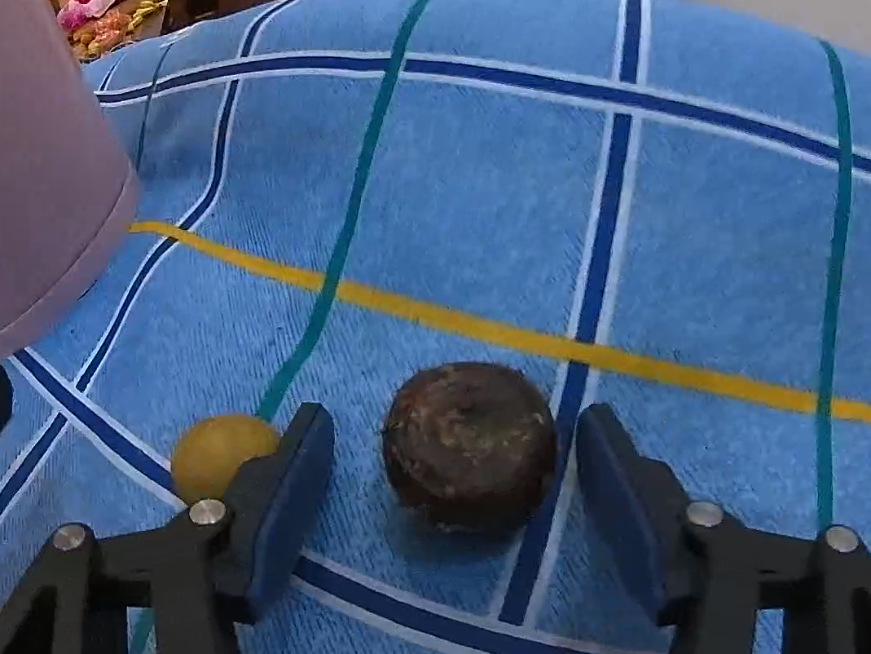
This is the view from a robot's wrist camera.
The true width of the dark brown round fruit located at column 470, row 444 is 38 mm.
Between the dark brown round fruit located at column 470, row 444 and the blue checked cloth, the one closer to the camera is the dark brown round fruit.
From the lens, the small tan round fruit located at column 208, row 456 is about 102 mm away.
